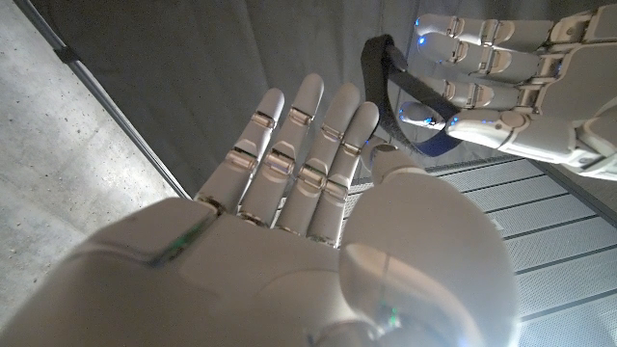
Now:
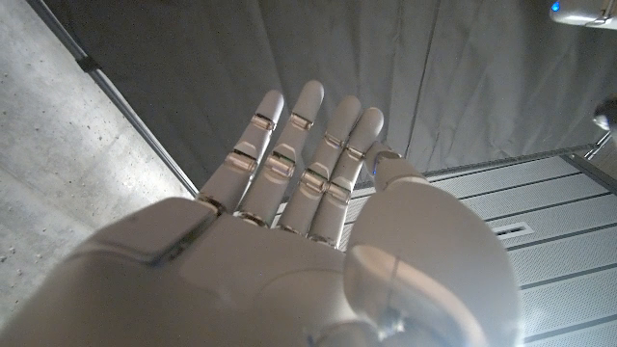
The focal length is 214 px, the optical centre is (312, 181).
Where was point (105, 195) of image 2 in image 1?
[84, 189]
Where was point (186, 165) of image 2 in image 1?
[170, 160]
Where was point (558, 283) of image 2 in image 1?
[523, 275]
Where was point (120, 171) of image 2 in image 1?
[99, 165]
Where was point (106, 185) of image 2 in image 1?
[85, 179]
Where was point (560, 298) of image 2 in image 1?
[525, 288]
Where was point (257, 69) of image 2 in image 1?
[244, 67]
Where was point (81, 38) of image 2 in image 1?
[60, 27]
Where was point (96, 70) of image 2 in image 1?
[76, 62]
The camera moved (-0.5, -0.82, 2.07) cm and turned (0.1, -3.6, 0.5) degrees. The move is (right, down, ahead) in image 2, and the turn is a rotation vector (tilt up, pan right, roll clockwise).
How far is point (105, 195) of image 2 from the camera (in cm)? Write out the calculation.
Same point in image 1: (84, 189)
Lens distortion: small
Corrected for the turn = (84, 189) rotated by (-0.1, 3.6, -0.5) degrees = (111, 191)
Disparity in x = 111 - 105 = 6 px, too small to triangulate
Depth ≈ 54.9 cm
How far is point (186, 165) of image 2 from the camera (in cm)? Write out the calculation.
Same point in image 1: (170, 160)
Lens distortion: small
Corrected for the turn = (170, 160) rotated by (-0.1, 3.6, -0.5) degrees = (188, 162)
Disparity in y = 162 - 165 = -3 px, too small to triangulate
Depth ≈ 68.6 cm
